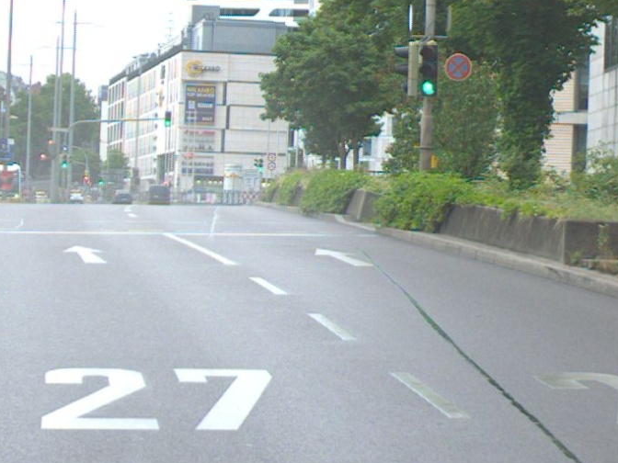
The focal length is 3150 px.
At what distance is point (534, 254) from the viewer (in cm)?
3487

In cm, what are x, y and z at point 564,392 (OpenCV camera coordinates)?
(148, 93, 1840)

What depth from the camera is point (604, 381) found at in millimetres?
19191

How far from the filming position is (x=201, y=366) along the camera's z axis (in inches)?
789

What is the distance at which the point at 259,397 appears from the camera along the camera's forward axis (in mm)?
17958

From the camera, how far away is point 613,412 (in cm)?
1720

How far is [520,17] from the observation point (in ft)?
187

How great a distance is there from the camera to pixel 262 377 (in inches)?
759

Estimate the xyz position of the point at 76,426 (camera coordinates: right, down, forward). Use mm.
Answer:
(-1169, 977, 15869)

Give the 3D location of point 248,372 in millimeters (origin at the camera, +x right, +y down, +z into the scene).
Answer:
(-370, 863, 19476)

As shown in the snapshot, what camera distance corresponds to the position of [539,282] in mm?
30724

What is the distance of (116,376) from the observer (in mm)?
19266
